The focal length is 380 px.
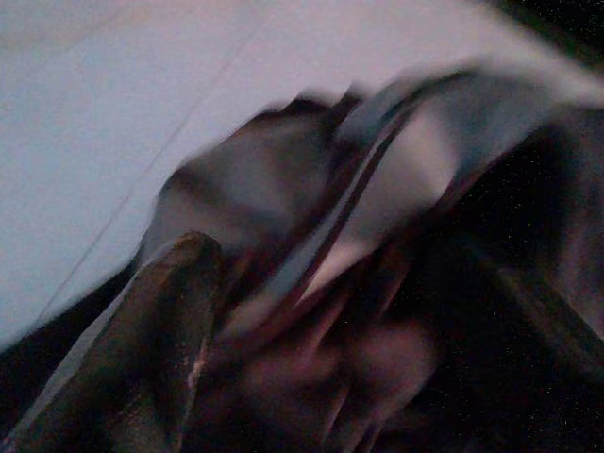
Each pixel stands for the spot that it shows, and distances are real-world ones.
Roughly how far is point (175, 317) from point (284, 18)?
36.7cm

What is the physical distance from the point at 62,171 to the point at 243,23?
8.61 inches

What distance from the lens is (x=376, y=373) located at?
9.5cm

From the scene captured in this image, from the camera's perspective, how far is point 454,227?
91mm

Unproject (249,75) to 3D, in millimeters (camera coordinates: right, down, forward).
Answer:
(-40, -112, 292)

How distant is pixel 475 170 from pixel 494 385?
0.046 meters

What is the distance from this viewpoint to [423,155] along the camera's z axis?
0.088 metres

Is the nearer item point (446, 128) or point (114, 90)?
point (446, 128)

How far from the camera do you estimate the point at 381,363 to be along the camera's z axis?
0.094m

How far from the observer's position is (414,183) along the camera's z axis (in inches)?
3.52

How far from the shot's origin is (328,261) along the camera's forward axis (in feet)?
0.299

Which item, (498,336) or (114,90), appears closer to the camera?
(498,336)

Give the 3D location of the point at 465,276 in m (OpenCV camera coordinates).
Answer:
(0.034, 0.011, 0.078)

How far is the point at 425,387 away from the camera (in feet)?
0.315

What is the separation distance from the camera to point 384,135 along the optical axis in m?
0.088

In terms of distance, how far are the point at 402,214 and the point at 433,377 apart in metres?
0.040

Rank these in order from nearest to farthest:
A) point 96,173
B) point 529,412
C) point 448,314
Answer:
point 529,412, point 448,314, point 96,173

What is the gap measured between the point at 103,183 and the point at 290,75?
17.5 cm

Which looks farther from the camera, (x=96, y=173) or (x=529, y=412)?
(x=96, y=173)

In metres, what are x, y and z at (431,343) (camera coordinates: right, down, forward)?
(0.031, 0.029, 0.092)

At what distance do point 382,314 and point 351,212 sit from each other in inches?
1.05

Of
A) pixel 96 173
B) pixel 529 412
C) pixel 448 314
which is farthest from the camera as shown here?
pixel 96 173

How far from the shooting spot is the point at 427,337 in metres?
0.092
